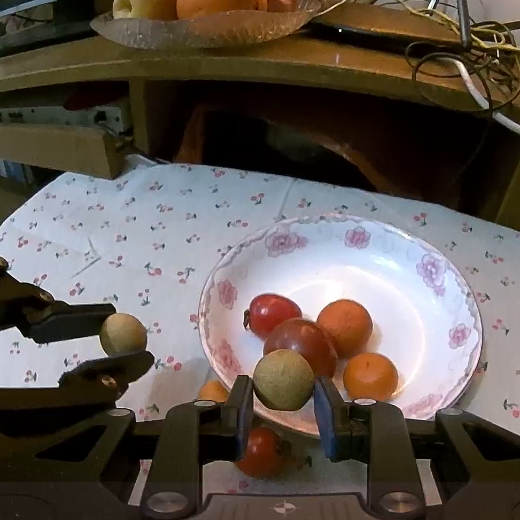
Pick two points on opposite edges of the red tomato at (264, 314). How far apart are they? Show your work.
Actual span ≈ 3.3 cm
Edge pixels: (245, 327), (289, 299)
Span in the image = √((289 - 245)² + (327 - 299)²) = 52 px
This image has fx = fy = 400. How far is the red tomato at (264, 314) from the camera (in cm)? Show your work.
Depth = focal length · actual span / span in the image = 400 · 3.3 / 52 = 25.4 cm
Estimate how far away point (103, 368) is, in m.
0.143
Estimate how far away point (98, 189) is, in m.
0.389
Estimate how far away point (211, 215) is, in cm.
35.7
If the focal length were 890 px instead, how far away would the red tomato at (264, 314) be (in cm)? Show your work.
Depth = focal length · actual span / span in the image = 890 · 3.3 / 52 = 56.5 cm
